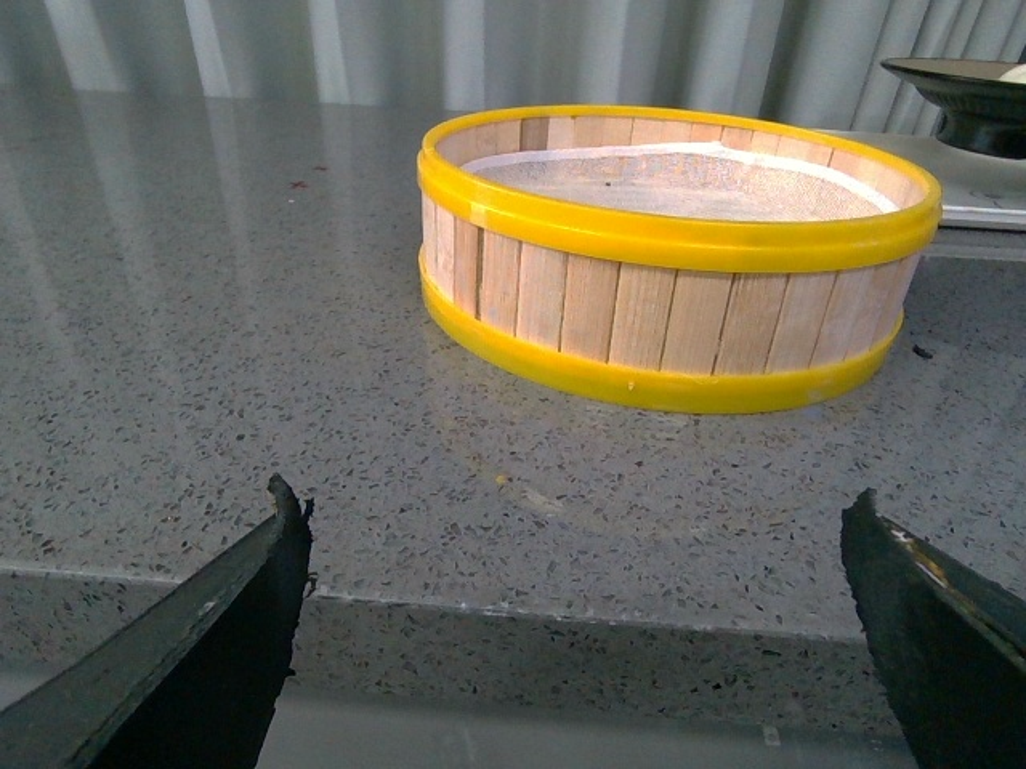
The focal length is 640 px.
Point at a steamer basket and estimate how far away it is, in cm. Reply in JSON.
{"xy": [632, 308], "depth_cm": 20.9}
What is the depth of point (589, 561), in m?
0.166
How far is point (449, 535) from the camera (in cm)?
17.2
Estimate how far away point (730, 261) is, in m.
0.194
